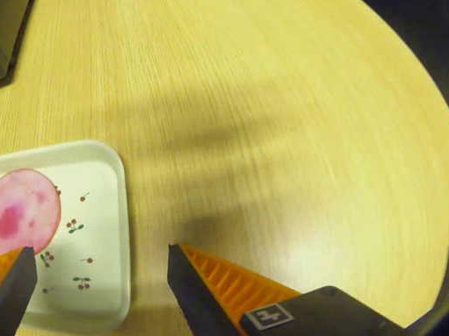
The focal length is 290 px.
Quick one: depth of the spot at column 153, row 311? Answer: Looking through the camera, the spot at column 153, row 311 is about 16.1 centimetres away.
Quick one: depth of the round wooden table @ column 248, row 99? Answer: Looking through the camera, the round wooden table @ column 248, row 99 is about 21.7 centimetres away.
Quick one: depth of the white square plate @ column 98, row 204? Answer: Looking through the camera, the white square plate @ column 98, row 204 is about 18.6 centimetres away.
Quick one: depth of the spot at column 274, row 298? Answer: Looking through the camera, the spot at column 274, row 298 is about 10.3 centimetres away.
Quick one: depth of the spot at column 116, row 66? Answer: Looking through the camera, the spot at column 116, row 66 is about 23.6 centimetres away.
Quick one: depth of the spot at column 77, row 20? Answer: Looking through the camera, the spot at column 77, row 20 is about 27.0 centimetres away.
